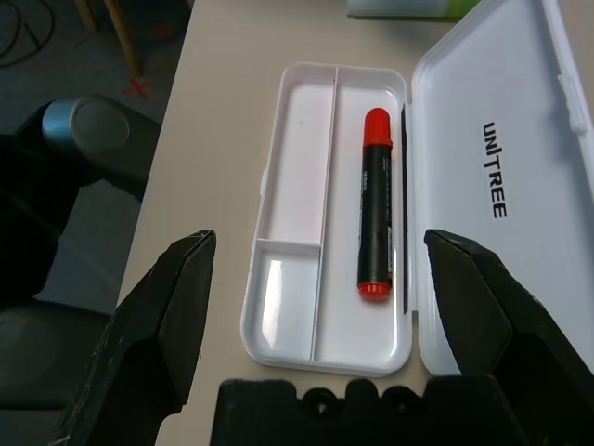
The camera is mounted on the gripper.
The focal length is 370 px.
### Give me the width of the marker, please. Answer in cm. Answer in JSON.
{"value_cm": 1.7}

